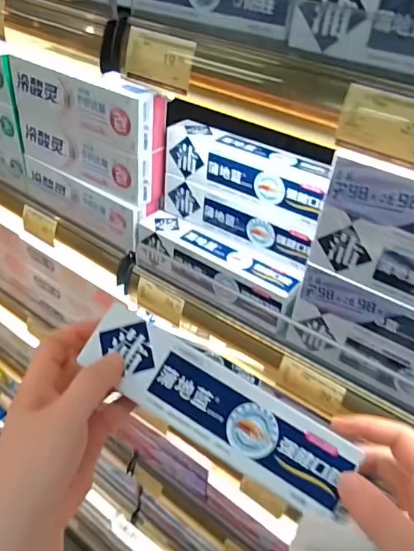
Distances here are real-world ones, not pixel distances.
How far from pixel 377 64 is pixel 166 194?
27.7cm

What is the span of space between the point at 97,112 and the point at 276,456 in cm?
36.9

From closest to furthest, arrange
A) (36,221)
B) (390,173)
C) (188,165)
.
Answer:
(390,173) → (188,165) → (36,221)

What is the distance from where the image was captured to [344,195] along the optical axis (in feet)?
1.060

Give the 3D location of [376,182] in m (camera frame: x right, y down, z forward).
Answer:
(0.119, -0.065, 0.305)

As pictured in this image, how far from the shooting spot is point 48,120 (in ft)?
1.650

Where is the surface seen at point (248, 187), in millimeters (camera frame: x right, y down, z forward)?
(41, -87, 427)

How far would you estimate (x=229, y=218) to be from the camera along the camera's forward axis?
0.461m

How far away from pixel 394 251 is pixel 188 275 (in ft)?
0.732

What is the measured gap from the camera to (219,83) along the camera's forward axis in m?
0.331

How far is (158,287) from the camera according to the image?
1.649 feet

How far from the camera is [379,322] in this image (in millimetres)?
360

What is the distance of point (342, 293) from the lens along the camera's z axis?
36.9cm

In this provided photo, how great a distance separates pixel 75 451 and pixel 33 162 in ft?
1.377

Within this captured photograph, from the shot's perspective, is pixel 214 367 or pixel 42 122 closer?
pixel 214 367

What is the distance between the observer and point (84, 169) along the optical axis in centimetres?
50.8

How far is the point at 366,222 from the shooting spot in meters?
0.324

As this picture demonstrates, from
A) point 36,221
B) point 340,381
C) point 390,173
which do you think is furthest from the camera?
point 36,221

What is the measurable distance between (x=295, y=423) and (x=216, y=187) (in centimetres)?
26.2

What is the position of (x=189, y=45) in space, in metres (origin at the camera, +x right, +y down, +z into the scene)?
(-0.013, -0.173, 0.326)

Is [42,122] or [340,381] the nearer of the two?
[340,381]

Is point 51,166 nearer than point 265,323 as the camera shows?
No

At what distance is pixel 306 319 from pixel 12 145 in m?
0.441
